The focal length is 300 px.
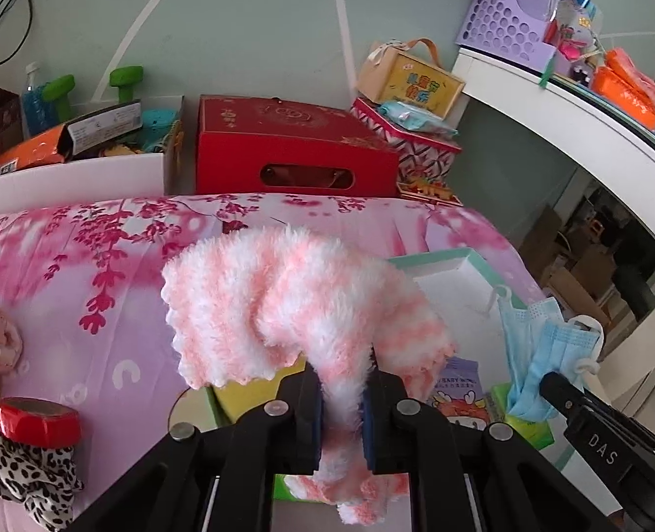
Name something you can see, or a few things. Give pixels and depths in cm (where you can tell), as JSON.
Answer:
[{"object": "leopard-print scrunchie", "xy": [30, 476]}, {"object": "pink floral bedsheet", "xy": [67, 249]}, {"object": "yellow block", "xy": [250, 390]}, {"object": "fluffy pink-and-white striped cloth", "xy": [289, 308], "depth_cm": 11.6}, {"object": "red tape roll", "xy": [38, 419]}]

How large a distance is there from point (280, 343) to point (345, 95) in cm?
67.7

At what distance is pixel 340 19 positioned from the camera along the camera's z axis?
49.0cm

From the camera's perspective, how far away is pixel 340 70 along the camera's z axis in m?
0.583

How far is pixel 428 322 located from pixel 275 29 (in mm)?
633

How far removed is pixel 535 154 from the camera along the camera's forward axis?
1.012m

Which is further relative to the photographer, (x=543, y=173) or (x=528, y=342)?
(x=543, y=173)

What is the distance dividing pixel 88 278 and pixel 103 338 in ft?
0.217

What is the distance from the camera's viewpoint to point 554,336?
15.9 cm

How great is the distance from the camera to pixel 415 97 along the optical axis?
580 millimetres

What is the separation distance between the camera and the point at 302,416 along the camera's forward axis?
0.075 meters

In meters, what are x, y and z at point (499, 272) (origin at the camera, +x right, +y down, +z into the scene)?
(0.230, 0.007, 0.360)

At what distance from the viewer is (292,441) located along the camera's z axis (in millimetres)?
69

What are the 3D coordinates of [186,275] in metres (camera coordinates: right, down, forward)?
(-0.058, 0.004, 0.117)

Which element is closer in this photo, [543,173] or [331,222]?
[331,222]

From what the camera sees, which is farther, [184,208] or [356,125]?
[356,125]

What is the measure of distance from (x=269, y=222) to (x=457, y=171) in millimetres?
852

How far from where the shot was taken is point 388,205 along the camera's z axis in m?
0.406
